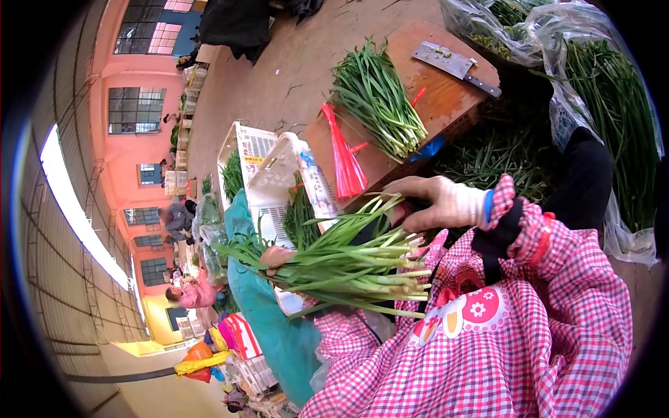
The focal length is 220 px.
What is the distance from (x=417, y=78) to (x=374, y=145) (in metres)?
0.231

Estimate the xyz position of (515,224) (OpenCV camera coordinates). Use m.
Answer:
(0.220, 0.018, 0.210)

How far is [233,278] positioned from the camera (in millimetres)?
960

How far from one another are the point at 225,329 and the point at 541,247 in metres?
2.366

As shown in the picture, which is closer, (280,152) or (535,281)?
(535,281)

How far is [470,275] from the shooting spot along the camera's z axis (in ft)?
1.023

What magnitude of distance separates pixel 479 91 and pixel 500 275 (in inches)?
16.08

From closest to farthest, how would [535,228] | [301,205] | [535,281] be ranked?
[535,228] < [535,281] < [301,205]

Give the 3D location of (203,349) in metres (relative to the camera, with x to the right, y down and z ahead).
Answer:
(-1.665, 1.634, 1.716)

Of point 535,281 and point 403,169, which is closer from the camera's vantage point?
point 535,281

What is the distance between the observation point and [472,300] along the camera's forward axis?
9.78 inches

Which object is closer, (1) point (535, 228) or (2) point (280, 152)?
(1) point (535, 228)

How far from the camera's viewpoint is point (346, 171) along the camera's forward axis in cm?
64.1

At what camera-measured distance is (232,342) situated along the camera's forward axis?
163.0 centimetres

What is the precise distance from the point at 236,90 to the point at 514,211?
2472 mm

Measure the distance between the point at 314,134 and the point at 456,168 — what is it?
0.495 metres

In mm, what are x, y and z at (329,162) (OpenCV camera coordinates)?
(-49, -159, 684)

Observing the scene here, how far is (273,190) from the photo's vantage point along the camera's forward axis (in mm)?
1055

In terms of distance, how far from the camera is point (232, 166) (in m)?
1.134

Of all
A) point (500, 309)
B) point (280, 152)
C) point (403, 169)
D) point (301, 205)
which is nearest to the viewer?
point (500, 309)

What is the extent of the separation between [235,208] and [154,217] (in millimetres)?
6164

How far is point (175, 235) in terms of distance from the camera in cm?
228.7

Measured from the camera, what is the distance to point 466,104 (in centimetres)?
40.8
